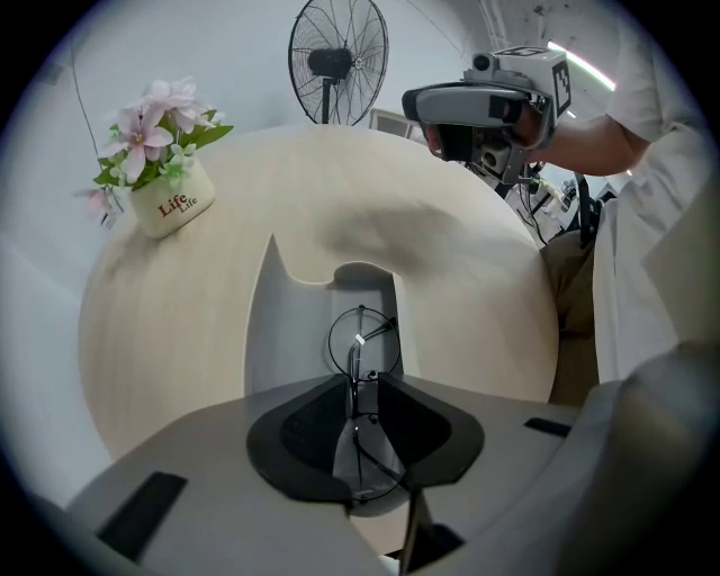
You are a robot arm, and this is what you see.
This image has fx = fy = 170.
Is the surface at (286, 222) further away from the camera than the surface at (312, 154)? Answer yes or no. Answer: no
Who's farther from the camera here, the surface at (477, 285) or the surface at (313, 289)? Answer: surface at (477, 285)
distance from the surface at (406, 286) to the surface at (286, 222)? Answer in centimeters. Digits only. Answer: 15.7
